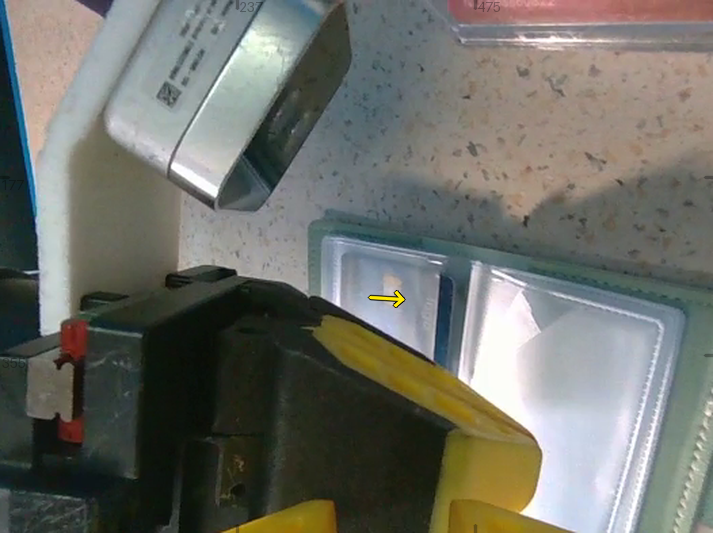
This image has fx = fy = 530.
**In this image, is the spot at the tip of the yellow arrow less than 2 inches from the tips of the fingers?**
no

